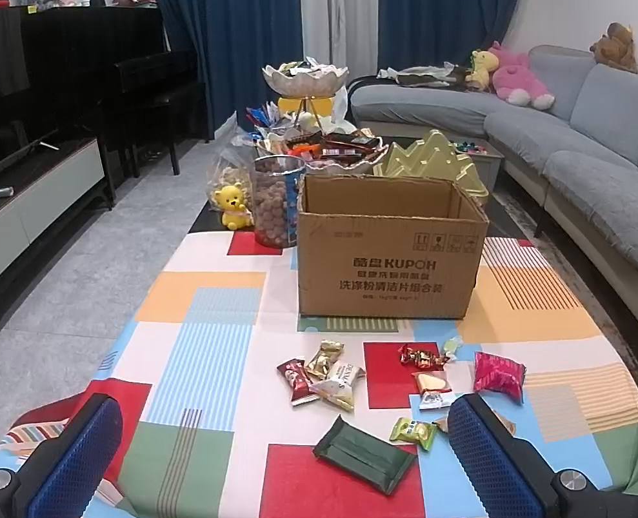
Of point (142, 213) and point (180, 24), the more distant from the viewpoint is point (180, 24).
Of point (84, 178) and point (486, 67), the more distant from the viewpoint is point (486, 67).
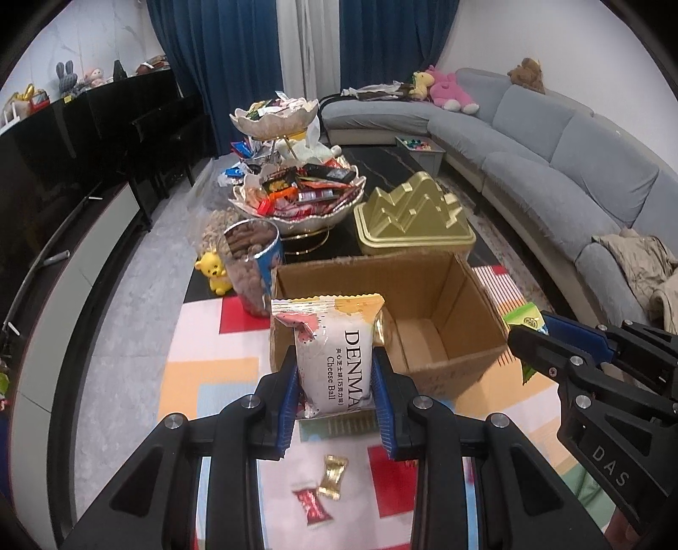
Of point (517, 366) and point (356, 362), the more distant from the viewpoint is point (517, 366).
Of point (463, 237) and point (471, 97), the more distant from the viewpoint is point (471, 97).
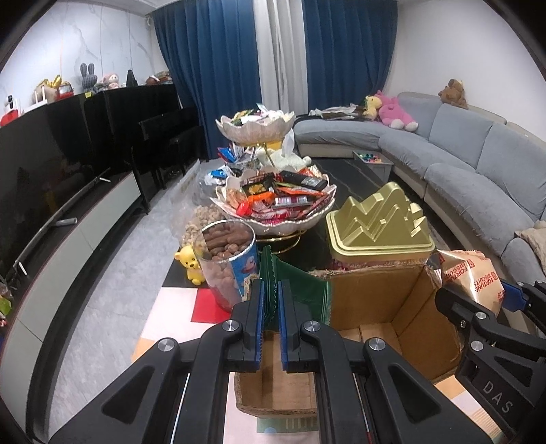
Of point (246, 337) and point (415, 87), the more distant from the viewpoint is point (415, 87).
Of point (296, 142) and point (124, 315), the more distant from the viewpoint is point (296, 142).
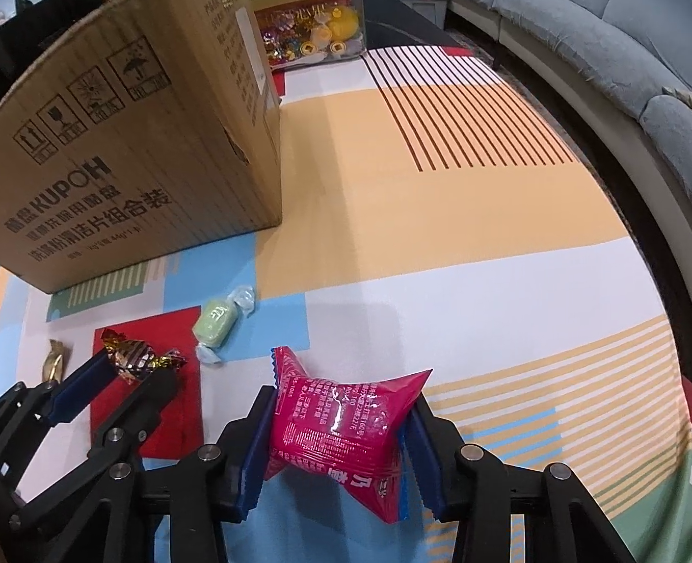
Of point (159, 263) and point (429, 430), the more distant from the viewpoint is point (159, 263).
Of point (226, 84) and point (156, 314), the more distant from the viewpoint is point (156, 314).
